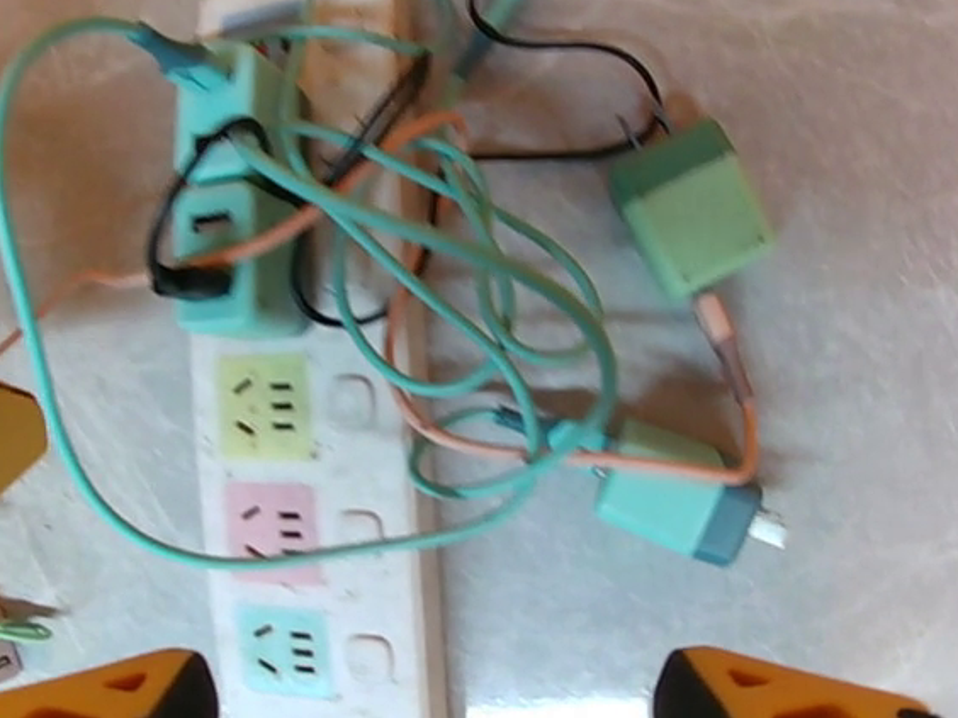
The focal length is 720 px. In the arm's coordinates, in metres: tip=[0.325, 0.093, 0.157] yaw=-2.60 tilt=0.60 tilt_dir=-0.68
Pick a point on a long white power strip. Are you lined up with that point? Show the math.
Long white power strip: at (369, 603)
Spot straight below the gripper: (541, 493)
Gap right in the picture ≈ -0.051 m
Gap up in the picture ≈ -0.032 m
Picture right, in the arm's axes = (cos(yaw), sin(yaw)) = (cos(-2.60), sin(-2.60)) = (-0.857, -0.516)
Picture up, in the arm's axes = (-sin(yaw), cos(yaw)) = (0.516, -0.857)
Move = gap right × picture right + gap up × picture up = -0.051 × (-0.857, -0.516) + (-0.032) × (0.516, -0.857) = (0.027, 0.054) m
Target = tip + move = (0.325, 0.093) + (0.027, 0.054) = (0.352, 0.147) m
Distance to move = √(0.027² + 0.054²) = 0.060 m
Lined up (within 0.02 m)? 0.060 ≥ 0.02, so no
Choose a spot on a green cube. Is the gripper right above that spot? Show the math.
Green cube: at (692, 202)
Spot straight below the gripper: (541, 493)
Gap right in the picture ≈ 0.049 m
Gap up in the picture ≈ 0.089 m
Picture right, in the arm's axes = (cos(yaw), sin(yaw)) = (cos(-2.60), sin(-2.60)) = (-0.857, -0.516)
Picture up, in the arm's axes = (-sin(yaw), cos(yaw)) = (0.516, -0.857)
Move = gap right × picture right + gap up × picture up = 0.049 × (-0.857, -0.516) + 0.089 × (0.516, -0.857) = (0.004, -0.102) m
Target = tip + move = (0.325, 0.093) + (0.004, -0.102) = (0.329, -0.009) m
Distance to move = √(0.004² + (-0.102)²) = 0.102 m
Lined up (within 0.02 m)? 0.102 ≥ 0.02, so no
